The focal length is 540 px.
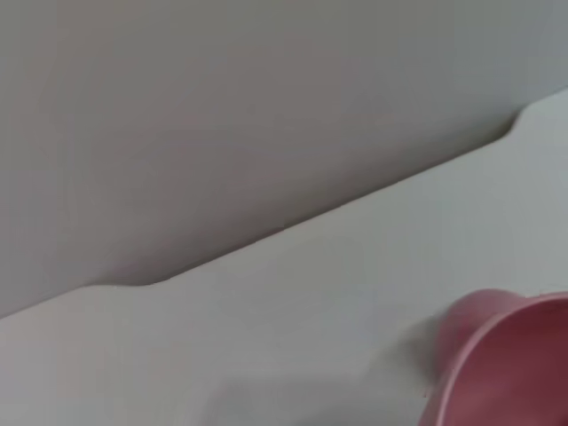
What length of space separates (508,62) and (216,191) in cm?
25.7

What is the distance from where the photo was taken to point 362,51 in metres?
0.350

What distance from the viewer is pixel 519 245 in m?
0.385

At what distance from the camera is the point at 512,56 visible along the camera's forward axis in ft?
1.417

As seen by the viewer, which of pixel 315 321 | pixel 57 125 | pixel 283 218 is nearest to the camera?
pixel 57 125

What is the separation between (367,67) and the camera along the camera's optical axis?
0.363 m

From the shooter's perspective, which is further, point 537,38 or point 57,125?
point 537,38

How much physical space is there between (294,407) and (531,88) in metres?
0.344

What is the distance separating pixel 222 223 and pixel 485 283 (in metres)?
0.188

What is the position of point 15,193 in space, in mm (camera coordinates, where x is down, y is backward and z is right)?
(-12, -298, -143)

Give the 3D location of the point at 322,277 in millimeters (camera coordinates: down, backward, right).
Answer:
(43, -376, 31)

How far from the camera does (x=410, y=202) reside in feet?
1.377

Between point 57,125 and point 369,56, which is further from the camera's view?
point 369,56

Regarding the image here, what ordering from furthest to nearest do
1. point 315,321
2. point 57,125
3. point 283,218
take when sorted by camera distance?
point 283,218
point 315,321
point 57,125

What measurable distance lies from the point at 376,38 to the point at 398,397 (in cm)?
22.2

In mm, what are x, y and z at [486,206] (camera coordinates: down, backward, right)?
(-7, -412, 158)

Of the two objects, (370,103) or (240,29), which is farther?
(370,103)

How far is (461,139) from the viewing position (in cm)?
47.7

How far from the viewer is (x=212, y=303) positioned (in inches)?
14.41

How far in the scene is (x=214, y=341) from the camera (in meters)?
0.347

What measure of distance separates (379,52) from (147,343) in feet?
0.795

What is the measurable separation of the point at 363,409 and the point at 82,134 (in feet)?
0.721

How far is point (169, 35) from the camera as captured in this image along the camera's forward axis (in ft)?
0.906
